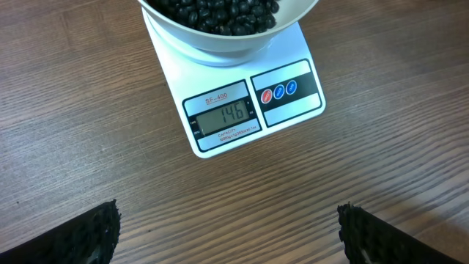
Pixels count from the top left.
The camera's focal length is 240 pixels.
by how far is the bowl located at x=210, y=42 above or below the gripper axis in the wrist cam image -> up 5.5 cm
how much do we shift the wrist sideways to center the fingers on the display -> left 0.6 cm
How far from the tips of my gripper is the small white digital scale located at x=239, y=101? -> 16.0 cm
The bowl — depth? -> 17.2 cm
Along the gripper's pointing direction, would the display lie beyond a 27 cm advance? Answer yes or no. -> no
